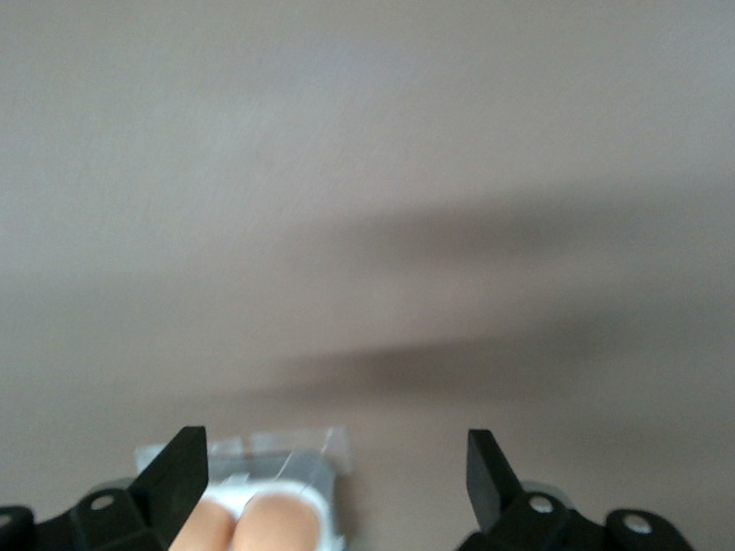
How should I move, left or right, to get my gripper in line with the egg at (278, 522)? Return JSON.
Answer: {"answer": "left"}
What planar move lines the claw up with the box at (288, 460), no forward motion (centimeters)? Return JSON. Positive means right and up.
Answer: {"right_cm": -3.5, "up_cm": -5.6}
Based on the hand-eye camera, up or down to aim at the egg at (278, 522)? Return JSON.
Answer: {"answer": "down"}
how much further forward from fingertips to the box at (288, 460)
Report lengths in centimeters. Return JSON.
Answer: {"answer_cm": 8.5}
